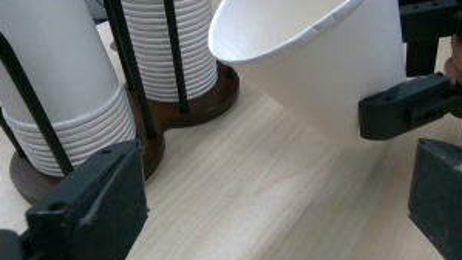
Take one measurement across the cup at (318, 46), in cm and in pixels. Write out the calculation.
Physical size ≈ 8.5 cm
Endpoints: (209, 46), (400, 46)
Apparent size = 400 − 209 = 191 px
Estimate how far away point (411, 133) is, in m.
0.27
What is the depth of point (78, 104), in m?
0.20
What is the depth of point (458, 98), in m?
0.15
